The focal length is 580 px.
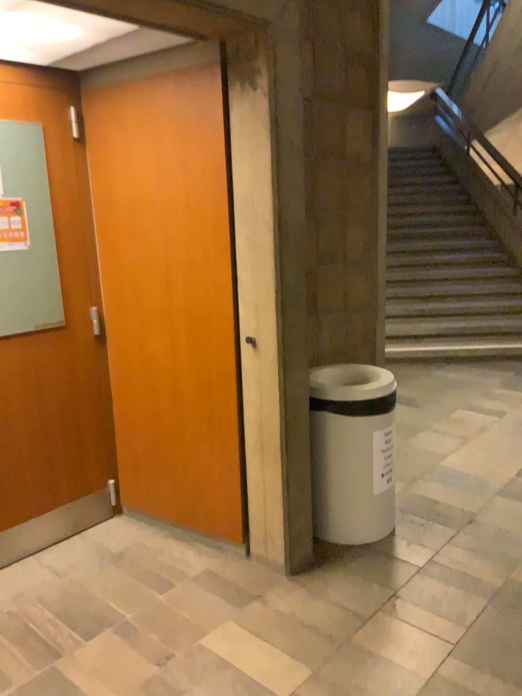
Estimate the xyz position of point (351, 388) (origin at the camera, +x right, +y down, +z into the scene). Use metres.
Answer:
(0.40, 0.21, 2.54)

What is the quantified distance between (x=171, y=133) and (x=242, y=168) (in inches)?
14.2

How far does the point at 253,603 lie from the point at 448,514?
1140mm

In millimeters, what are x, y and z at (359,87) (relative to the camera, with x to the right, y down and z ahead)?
(503, -1286, 2953)

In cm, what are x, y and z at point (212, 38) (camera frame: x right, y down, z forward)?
(-17, -107, 206)

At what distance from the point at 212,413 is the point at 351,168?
4.79 ft

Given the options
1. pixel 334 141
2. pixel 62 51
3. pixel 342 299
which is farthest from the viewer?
pixel 342 299

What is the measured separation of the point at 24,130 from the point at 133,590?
1927mm

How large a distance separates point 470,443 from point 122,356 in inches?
89.4

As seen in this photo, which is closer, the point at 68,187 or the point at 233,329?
the point at 233,329

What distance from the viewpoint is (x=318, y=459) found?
8.27ft

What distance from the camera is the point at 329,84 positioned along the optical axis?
2.77 metres

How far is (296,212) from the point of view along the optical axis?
220 cm

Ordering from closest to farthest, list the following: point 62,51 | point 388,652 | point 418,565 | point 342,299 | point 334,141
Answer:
1. point 388,652
2. point 62,51
3. point 418,565
4. point 334,141
5. point 342,299

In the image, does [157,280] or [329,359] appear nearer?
[157,280]

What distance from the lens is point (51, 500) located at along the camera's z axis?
2707mm

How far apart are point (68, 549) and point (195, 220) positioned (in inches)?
63.1

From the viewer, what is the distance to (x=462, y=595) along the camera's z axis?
7.41 feet

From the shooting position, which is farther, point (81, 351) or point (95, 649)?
point (81, 351)

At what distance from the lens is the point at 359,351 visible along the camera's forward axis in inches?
128

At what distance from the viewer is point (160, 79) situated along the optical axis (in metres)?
2.32

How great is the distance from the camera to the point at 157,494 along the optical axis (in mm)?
2785

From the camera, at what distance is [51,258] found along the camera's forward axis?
2.54 metres
